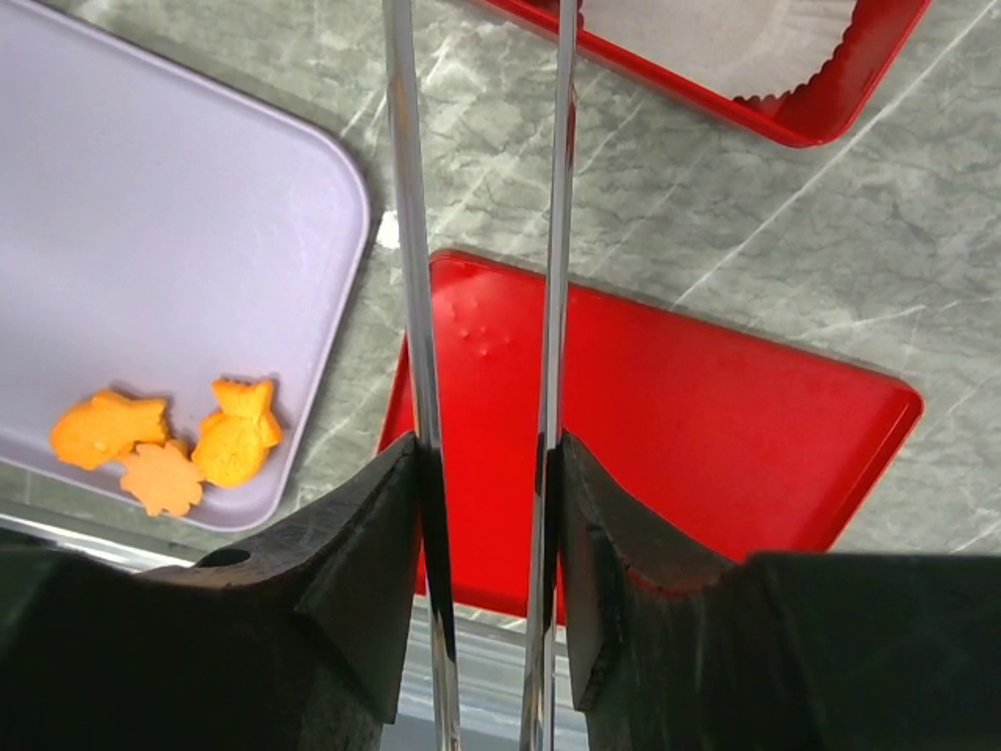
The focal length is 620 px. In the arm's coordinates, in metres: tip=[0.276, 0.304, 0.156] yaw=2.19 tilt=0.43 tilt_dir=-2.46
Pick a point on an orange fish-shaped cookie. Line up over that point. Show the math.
Orange fish-shaped cookie: at (102, 429)
Where the gripper would land: (513, 278)
Gap right in the picture ≈ -0.201 m
Gap up in the picture ≈ -0.073 m
Picture right, in the arm's axes = (cos(yaw), sin(yaw)) = (cos(2.19), sin(2.19)) = (-0.580, 0.814)
Picture up, in the arm's axes = (-sin(yaw), cos(yaw)) = (-0.814, -0.580)
Move = gap right × picture right + gap up × picture up = -0.201 × (-0.580, 0.814) + (-0.073) × (-0.814, -0.580) = (0.176, -0.121) m
Target = tip + move = (0.276, 0.304) + (0.176, -0.121) = (0.452, 0.183) m
Distance to move = √(0.176² + (-0.121)²) = 0.214 m
Lined up already (within 0.02 m)? 0.214 ≥ 0.02, so no
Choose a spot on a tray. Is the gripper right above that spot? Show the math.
Tray: at (185, 226)
Where the gripper would land: (513, 278)
Gap right in the picture ≈ -0.142 m
Gap up in the picture ≈ 0.024 m
Picture right, in the arm's axes = (cos(yaw), sin(yaw)) = (cos(2.19), sin(2.19)) = (-0.580, 0.814)
Picture up, in the arm's axes = (-sin(yaw), cos(yaw)) = (-0.814, -0.580)
Move = gap right × picture right + gap up × picture up = -0.142 × (-0.580, 0.814) + 0.024 × (-0.814, -0.580) = (0.063, -0.130) m
Target = tip + move = (0.276, 0.304) + (0.063, -0.130) = (0.339, 0.174) m
Distance to move = √(0.063² + (-0.130)²) = 0.144 m
Lined up (within 0.02 m)? 0.144 ≥ 0.02, so no
